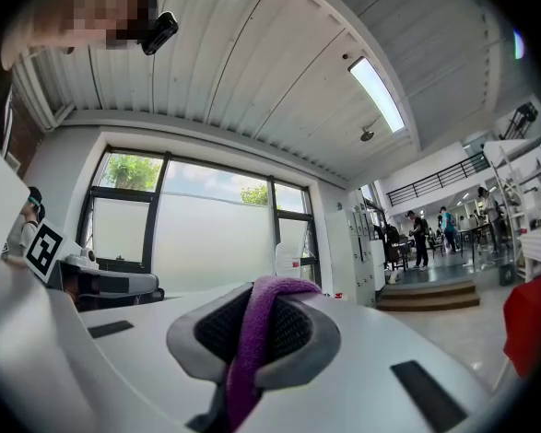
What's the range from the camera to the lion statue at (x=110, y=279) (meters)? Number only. No lion statue in view.
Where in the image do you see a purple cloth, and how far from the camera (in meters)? (x=254, y=341), 0.08m
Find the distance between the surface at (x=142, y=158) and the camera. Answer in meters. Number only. 1.34
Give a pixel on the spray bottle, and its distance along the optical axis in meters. Spray bottle not visible.
